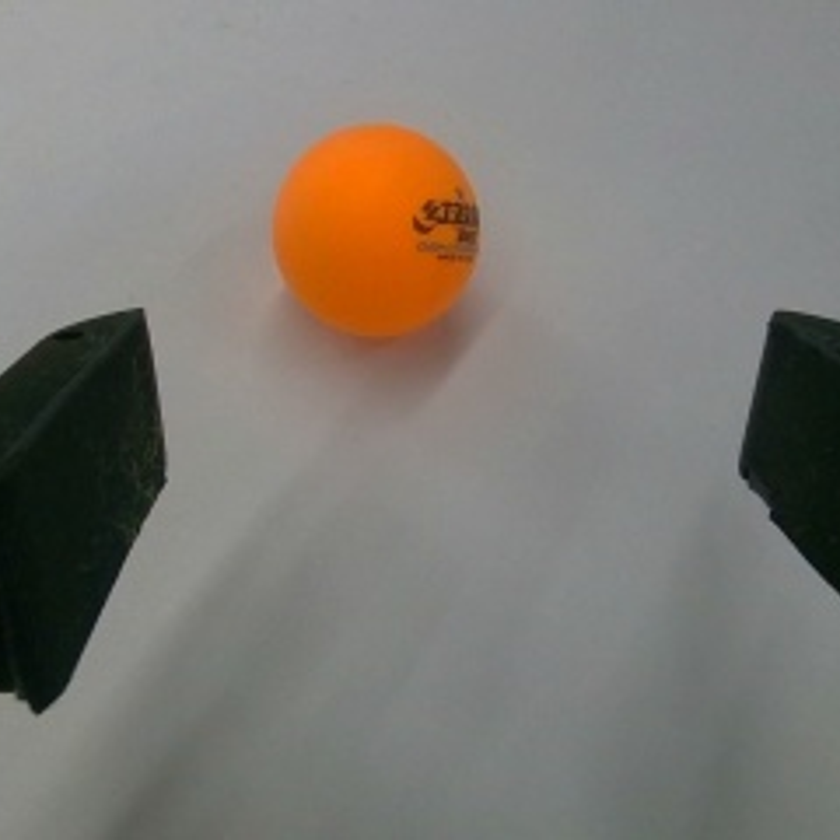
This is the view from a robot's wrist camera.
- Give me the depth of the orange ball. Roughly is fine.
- approximately 5 in
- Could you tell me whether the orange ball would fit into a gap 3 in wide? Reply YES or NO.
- YES
